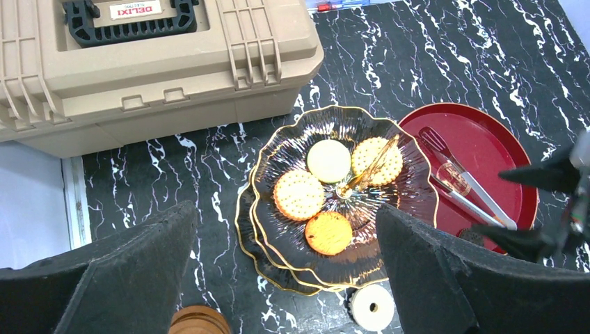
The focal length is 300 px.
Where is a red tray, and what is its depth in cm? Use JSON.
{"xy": [484, 145], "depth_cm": 59.9}
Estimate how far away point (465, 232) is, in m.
0.543
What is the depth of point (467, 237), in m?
0.540
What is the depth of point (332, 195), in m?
0.295
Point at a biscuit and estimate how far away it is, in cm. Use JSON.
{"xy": [328, 229], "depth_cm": 27.7}
